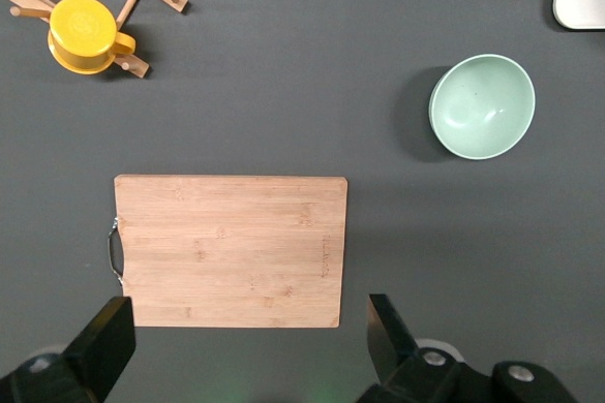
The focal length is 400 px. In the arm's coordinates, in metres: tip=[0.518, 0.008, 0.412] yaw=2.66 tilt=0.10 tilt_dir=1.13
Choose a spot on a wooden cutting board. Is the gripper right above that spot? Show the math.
Wooden cutting board: at (224, 250)
Where the gripper would land: (268, 157)
Gap right in the image ≈ -0.066 m
Gap up in the image ≈ -0.136 m
Image right, in the arm's axes = (cos(yaw), sin(yaw)) = (cos(2.66), sin(2.66)) = (-0.886, 0.463)
Image up, in the arm's axes = (-sin(yaw), cos(yaw)) = (-0.463, -0.886)
Move = gap right × image right + gap up × image up = -0.066 × (-0.886, 0.463) + (-0.136) × (-0.463, -0.886) = (0.121, 0.090) m
Goal = tip + move = (0.518, 0.008) + (0.121, 0.090) = (0.639, 0.098) m
Length of the move = √(0.121² + 0.090²) = 0.151 m
Lined up (within 0.02 m)? 0.151 ≥ 0.02, so no
